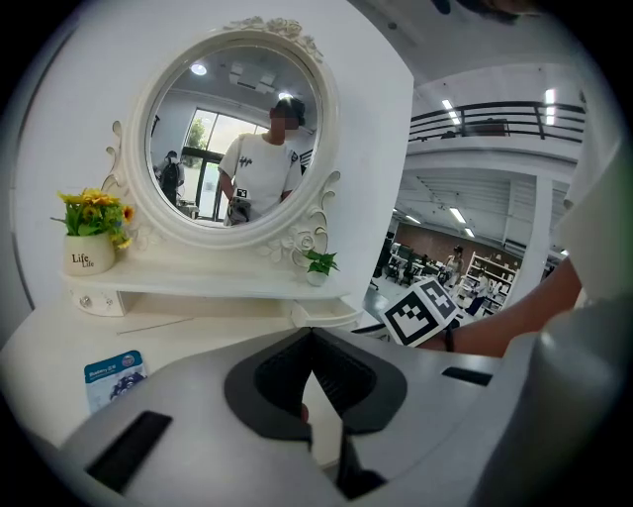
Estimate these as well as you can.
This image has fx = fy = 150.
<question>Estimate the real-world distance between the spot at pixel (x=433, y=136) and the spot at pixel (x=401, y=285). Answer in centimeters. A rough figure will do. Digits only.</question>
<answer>393</answer>
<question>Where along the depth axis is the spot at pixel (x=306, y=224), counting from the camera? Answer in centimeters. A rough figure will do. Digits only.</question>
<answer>42</answer>
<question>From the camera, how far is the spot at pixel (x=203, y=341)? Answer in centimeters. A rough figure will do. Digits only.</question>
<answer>22</answer>
